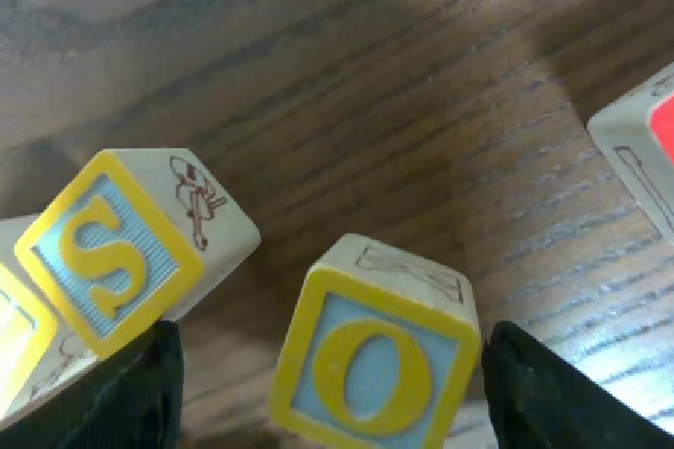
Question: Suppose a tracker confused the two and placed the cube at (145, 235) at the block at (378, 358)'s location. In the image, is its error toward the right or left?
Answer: right

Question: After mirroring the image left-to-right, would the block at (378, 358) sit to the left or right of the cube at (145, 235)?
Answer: left

